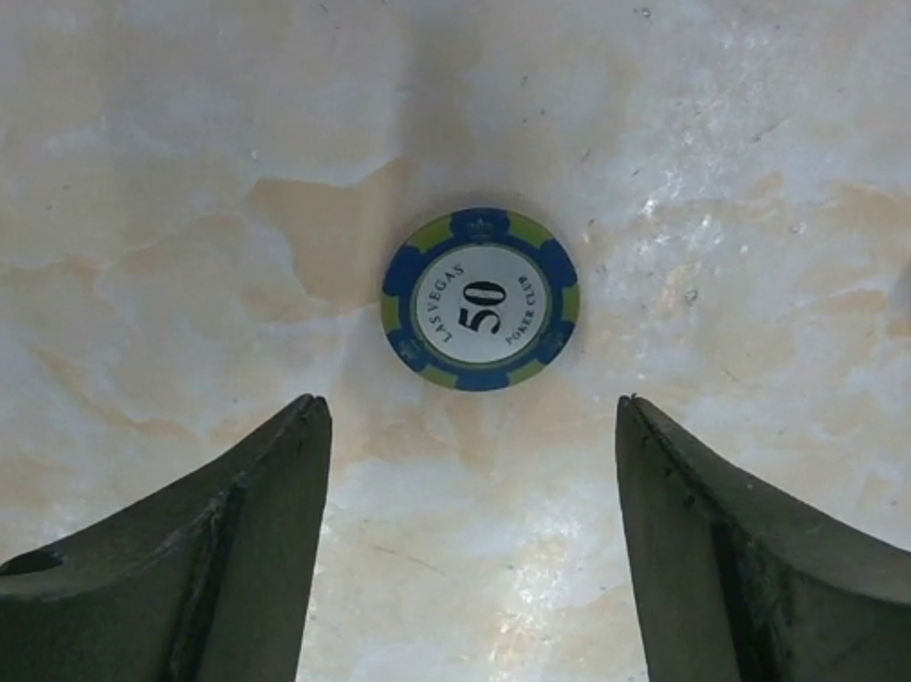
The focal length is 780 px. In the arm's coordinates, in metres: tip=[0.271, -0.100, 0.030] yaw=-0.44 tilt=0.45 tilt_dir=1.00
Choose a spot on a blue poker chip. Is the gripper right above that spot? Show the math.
Blue poker chip: at (482, 282)
Going straight down, the gripper lands at: (466, 377)
Error right in the image ≈ 0.003 m
Error up in the image ≈ 0.021 m
Image right, in the arm's axes = (cos(yaw), sin(yaw)) = (cos(-0.44), sin(-0.44)) = (0.905, -0.426)
Image up, in the arm's axes = (-sin(yaw), cos(yaw)) = (0.426, 0.905)
Move = error right · image right + error up · image up = 0.003 · (0.905, -0.426) + 0.021 · (0.426, 0.905) = (0.012, 0.018) m
New position = tip + move = (0.271, -0.100) + (0.012, 0.018) = (0.283, -0.082) m
Distance to move = √(0.012² + 0.018²) = 0.022 m
Lined up (within 0.02 m)? 0.022 ≥ 0.02, so no
